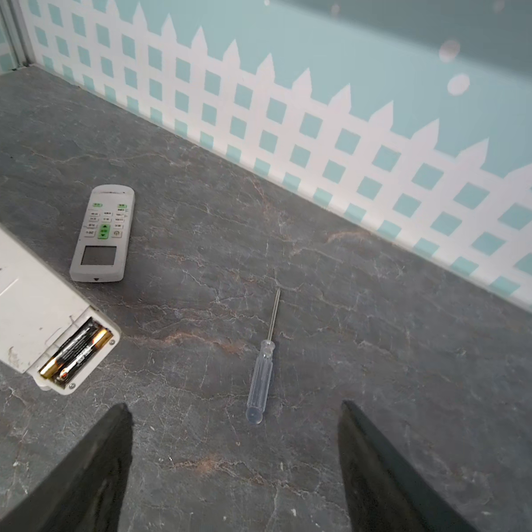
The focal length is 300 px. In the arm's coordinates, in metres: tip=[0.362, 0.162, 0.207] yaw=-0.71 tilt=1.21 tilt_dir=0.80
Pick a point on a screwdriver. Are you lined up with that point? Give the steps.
Screwdriver: pixel (261, 377)
Where the gripper would land if lowered straight down: (194, 498)
Error right in the picture ≈ 0.058 m
Error up in the picture ≈ 0.088 m
Picture right, in the arm's axes = (cos(yaw), sin(yaw)) = (cos(-0.71), sin(-0.71)) = (0.758, -0.652)
Picture up, in the arm's axes = (-sin(yaw), cos(yaw)) = (0.652, 0.758)
Move = error right * picture right + error up * picture up = 0.058 * (0.758, -0.652) + 0.088 * (0.652, 0.758) = (0.101, 0.029) m
New position = tip + move = (0.362, 0.162) + (0.101, 0.029) = (0.463, 0.191) m
Length of the move = sqrt(0.101^2 + 0.029^2) = 0.105 m
Lined up (within 0.02 m)? 0.105 >= 0.02, so no
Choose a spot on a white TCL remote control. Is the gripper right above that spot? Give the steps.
White TCL remote control: pixel (98, 261)
Where the gripper would land if lowered straight down: (194, 498)
Error right in the picture ≈ -0.125 m
Error up in the picture ≈ 0.198 m
Picture right, in the arm's axes = (cos(yaw), sin(yaw)) = (cos(-0.71), sin(-0.71)) = (0.758, -0.652)
Picture up, in the arm's axes = (-sin(yaw), cos(yaw)) = (0.652, 0.758)
Move = error right * picture right + error up * picture up = -0.125 * (0.758, -0.652) + 0.198 * (0.652, 0.758) = (0.034, 0.232) m
New position = tip + move = (0.362, 0.162) + (0.034, 0.232) = (0.396, 0.394) m
Length of the move = sqrt(0.034^2 + 0.232^2) = 0.234 m
Lined up (within 0.02 m)? 0.234 >= 0.02, so no
